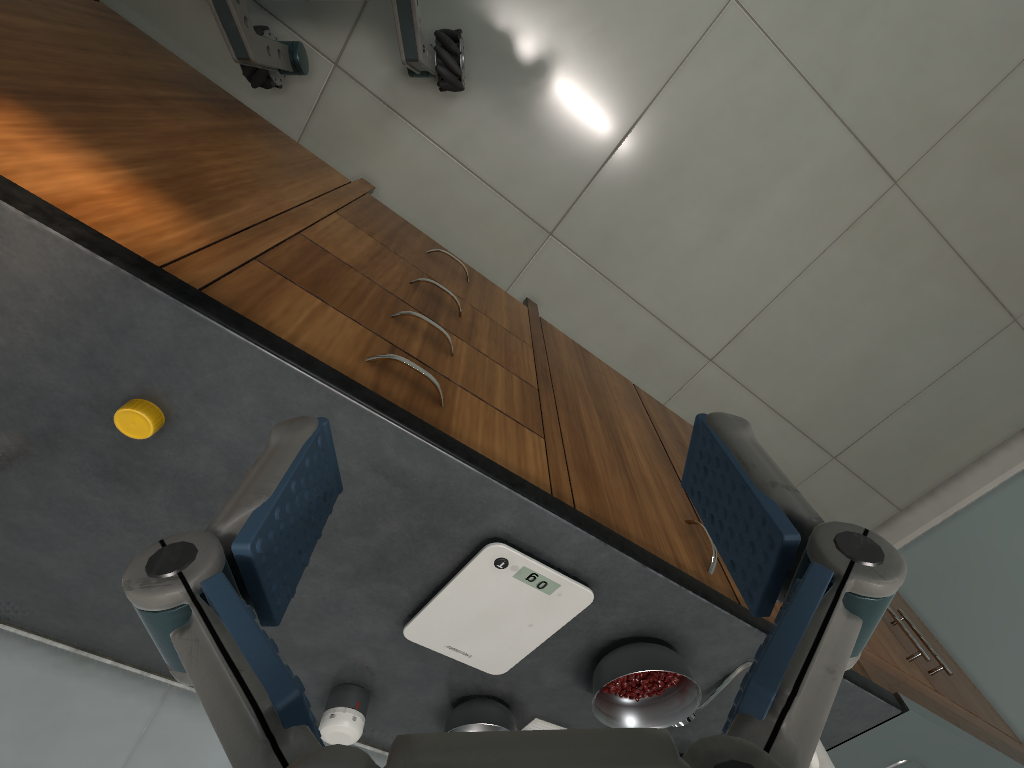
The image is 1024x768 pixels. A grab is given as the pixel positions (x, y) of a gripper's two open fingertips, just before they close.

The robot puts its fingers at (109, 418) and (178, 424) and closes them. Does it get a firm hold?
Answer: Yes

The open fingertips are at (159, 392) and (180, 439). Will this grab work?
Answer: No

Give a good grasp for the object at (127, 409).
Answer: [[116, 395], [169, 436]]

